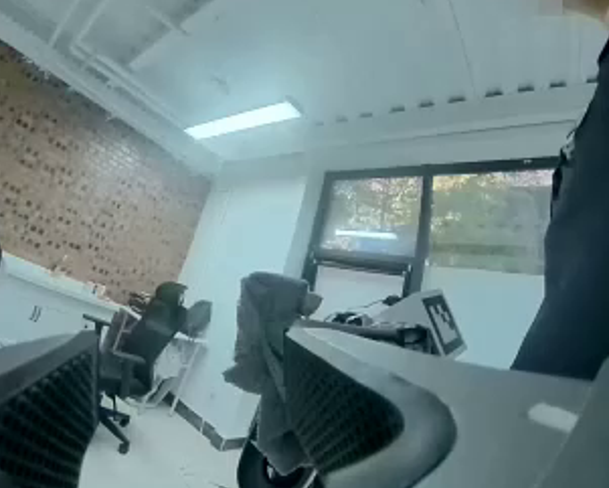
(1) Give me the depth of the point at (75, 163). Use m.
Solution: Maybe 2.228 m.
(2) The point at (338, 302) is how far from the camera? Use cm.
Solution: Somewhere near 283.7 cm.
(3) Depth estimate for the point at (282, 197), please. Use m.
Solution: The depth is 3.137 m.
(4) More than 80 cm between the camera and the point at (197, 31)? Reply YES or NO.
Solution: YES
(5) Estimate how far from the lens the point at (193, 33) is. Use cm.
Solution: Roughly 175.6 cm from the viewpoint.
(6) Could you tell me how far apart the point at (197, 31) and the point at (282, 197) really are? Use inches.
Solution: They're about 70.1 in apart.
